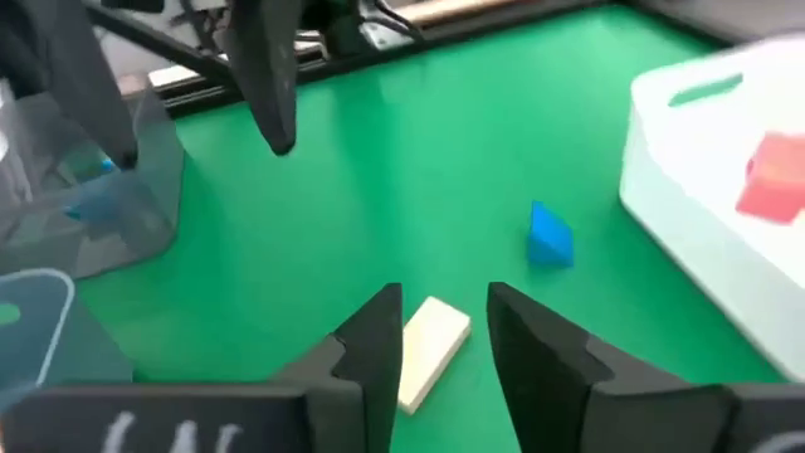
If the photo is cropped starting at the upper edge, would the blue block at column 551, row 237 be removed before the tan block at column 428, row 346?
Options: yes | no
yes

If the picture were rotated 90 degrees to the left, would the tan block at column 428, row 346 sit above or below the blue block at column 551, row 237?
Options: above | below
below

With x increasing to the right across the image, is the x-coordinate of the blue block at column 551, row 237 less than that of the tan block at column 428, row 346?
Options: no | yes
no

